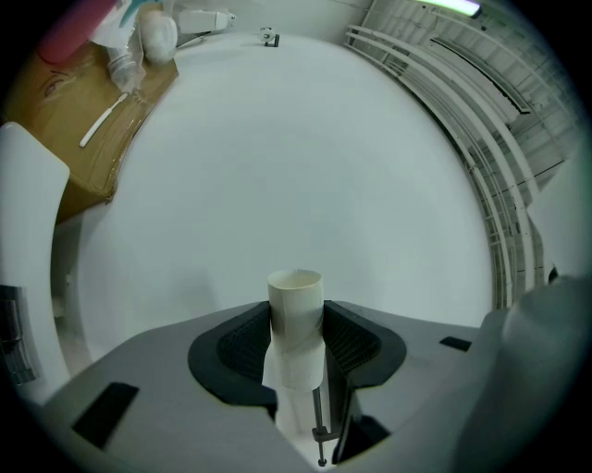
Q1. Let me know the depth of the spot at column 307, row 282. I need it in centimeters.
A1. Measured from the camera, the spot at column 307, row 282 is 9.6cm away.

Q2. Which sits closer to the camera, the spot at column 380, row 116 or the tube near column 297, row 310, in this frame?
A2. Of the two, the spot at column 380, row 116 and the tube near column 297, row 310, the one nearest the camera is the tube near column 297, row 310.

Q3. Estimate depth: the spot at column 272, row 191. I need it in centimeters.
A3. Along the camera's viewing axis, the spot at column 272, row 191 is 22.4cm out.

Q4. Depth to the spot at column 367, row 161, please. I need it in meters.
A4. The spot at column 367, row 161 lies at roughly 0.288m from the camera.

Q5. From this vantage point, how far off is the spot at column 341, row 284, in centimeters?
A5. The z-distance from the camera to the spot at column 341, row 284 is 21.1cm.

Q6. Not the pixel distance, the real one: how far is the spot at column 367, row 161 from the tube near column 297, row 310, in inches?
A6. The Euclidean distance from the spot at column 367, row 161 to the tube near column 297, row 310 measures 13.8in.

